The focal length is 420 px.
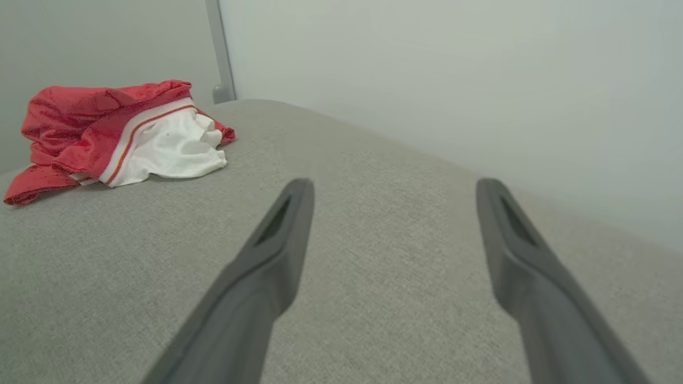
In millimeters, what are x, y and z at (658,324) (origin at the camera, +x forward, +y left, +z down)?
(259, -216, 92)

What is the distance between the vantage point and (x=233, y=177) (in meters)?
0.444

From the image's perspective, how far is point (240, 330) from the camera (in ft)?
0.236

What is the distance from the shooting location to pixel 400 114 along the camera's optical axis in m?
0.721

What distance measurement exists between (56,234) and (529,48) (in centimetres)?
55.8

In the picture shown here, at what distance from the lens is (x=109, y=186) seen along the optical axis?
0.440m

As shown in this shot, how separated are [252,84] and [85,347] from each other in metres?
0.841

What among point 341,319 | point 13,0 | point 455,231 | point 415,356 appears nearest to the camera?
point 415,356

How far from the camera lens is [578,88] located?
48.5 cm

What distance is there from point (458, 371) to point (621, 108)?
404mm

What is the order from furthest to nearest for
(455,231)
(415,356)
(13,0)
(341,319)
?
(13,0) > (455,231) > (341,319) > (415,356)

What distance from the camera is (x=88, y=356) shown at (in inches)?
11.03

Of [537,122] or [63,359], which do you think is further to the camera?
[537,122]

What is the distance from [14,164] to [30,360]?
2.294 ft

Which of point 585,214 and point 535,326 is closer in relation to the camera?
point 535,326

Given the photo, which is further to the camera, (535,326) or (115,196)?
(115,196)

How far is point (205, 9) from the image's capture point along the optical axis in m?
0.976

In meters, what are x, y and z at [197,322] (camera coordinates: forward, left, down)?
(0.072, 0.023, 0.021)

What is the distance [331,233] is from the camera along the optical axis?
1.170ft

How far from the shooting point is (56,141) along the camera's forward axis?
459mm

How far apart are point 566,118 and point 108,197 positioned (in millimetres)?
540

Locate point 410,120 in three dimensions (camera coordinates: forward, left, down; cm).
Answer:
(70.8, -12.1, -12.7)

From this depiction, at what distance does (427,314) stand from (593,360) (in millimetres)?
228
